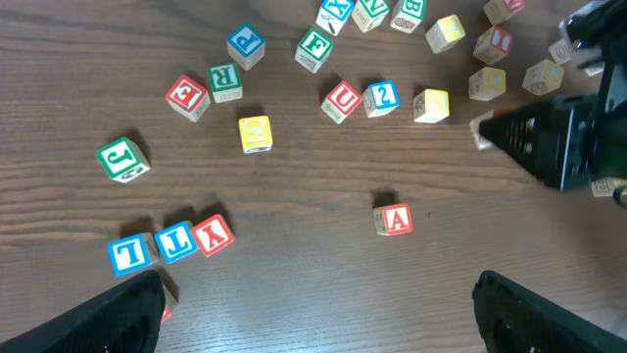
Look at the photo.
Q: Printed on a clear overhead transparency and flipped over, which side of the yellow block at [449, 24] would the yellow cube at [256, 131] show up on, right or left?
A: Right
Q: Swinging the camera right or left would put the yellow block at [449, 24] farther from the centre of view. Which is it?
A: Left
